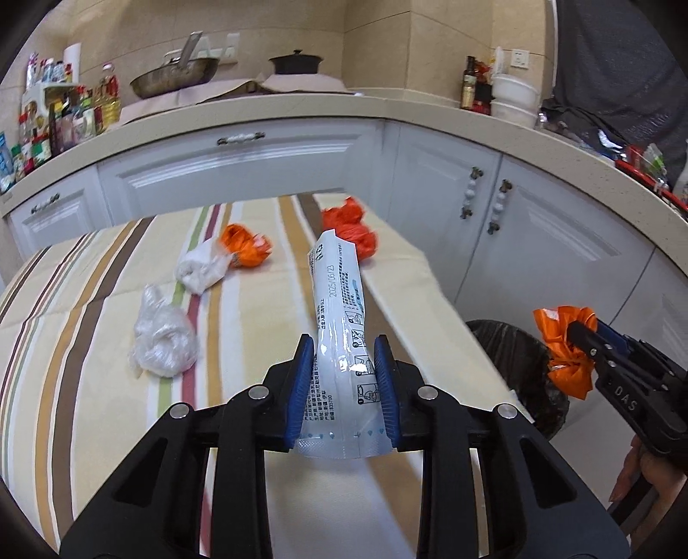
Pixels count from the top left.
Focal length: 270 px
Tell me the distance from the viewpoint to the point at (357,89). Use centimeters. 91.7
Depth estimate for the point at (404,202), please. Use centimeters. 73.2
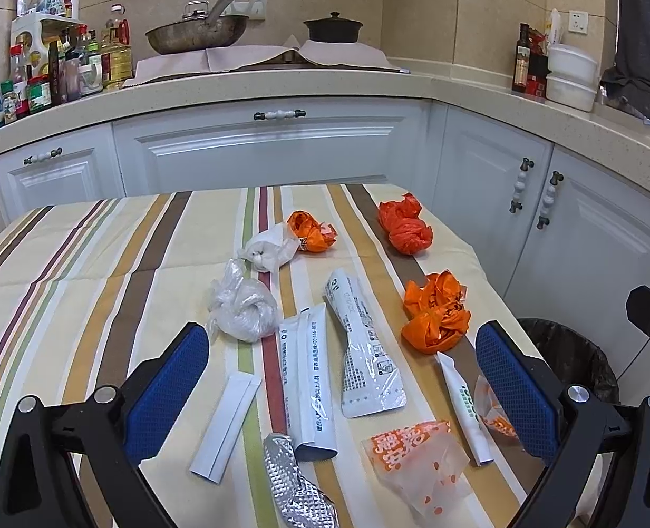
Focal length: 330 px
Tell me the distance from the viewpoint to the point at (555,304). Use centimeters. 52.7
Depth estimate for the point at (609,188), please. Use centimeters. 36.7
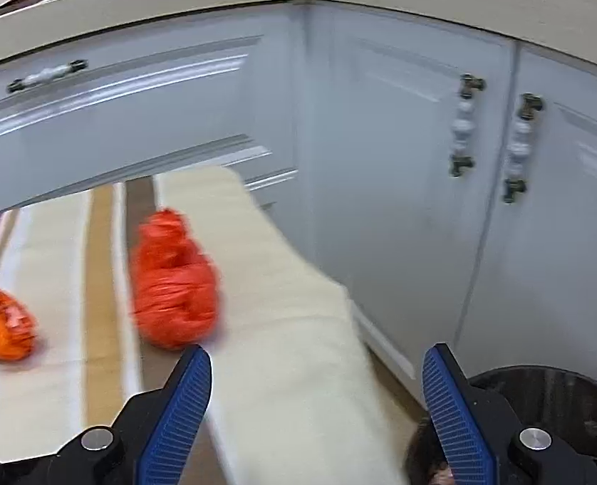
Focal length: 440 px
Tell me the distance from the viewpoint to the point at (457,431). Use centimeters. 8.5
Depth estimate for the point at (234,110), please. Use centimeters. 69.0
